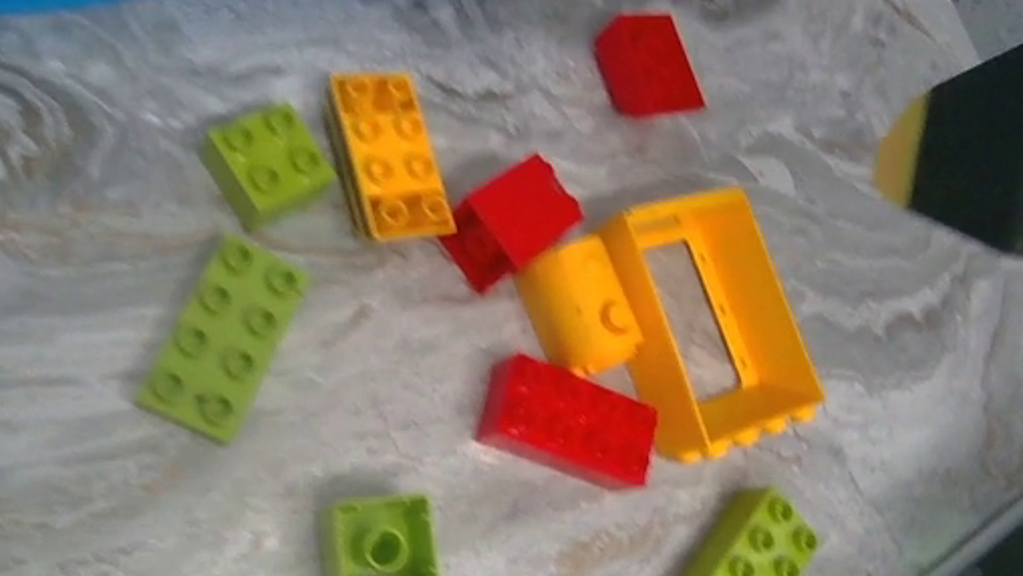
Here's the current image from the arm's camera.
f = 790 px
To slide the green two-by-four until it touches the small green square brick at (381, 550), which way, right or left, must the green two-by-four be pushed as seen in the image? Right.
If you edit the photo so the green two-by-four and the orange brick at (387, 154) trade places, would the orange brick at (387, 154) then be on the right or left of the green two-by-four? Left.
A scan reads the image's pixels row by row starting from the top. Which does it reach first, the small green square brick at (381, 550) or the green two-by-four? The green two-by-four.
Which side of the red brick at (566, 419) would I tap, left or right as seen in the image, to move it farther from the orange brick at (387, 154)? Left.
